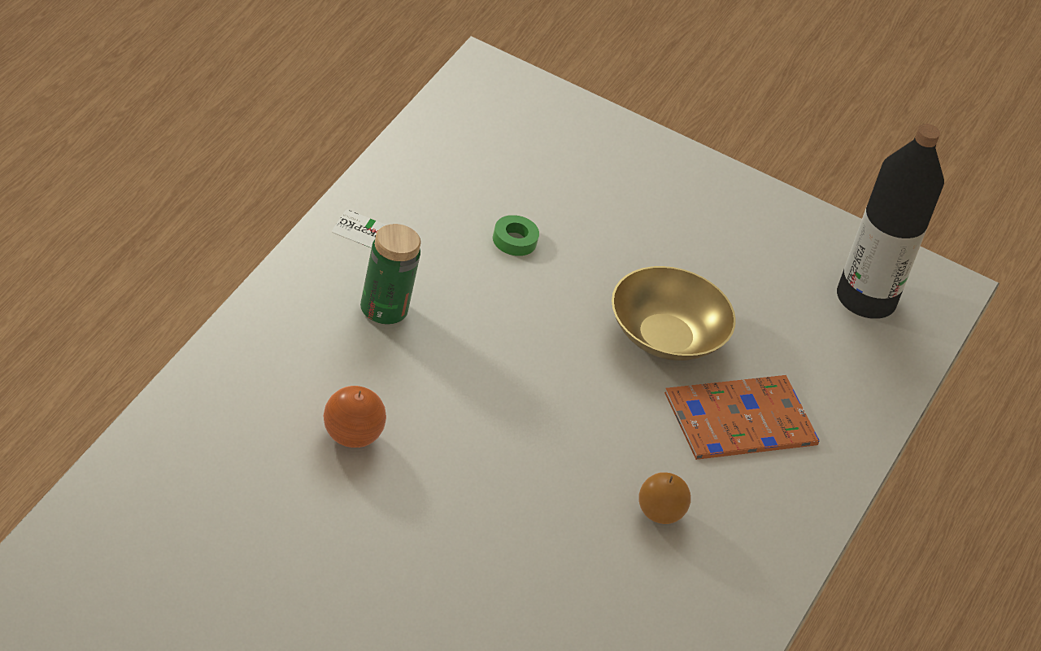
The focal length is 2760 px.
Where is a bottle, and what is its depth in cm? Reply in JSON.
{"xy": [893, 227], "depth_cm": 374.7}
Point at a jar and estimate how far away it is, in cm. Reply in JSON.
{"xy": [390, 274], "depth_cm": 360.6}
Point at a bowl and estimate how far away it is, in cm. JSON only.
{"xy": [672, 312], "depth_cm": 379.0}
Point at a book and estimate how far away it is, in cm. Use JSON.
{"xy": [741, 417], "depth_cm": 366.3}
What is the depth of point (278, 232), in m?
5.079
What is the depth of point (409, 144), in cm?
394.8
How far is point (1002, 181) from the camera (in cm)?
557.7
